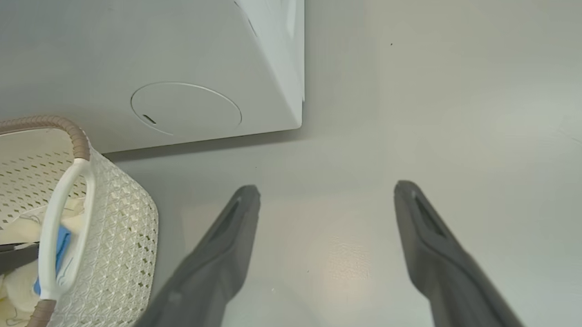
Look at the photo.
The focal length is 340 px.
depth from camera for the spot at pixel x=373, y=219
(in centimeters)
34
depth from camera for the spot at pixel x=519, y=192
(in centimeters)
31
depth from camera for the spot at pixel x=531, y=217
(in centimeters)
30
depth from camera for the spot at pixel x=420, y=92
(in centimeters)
39
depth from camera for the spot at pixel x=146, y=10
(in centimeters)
23
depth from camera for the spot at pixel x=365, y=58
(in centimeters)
43
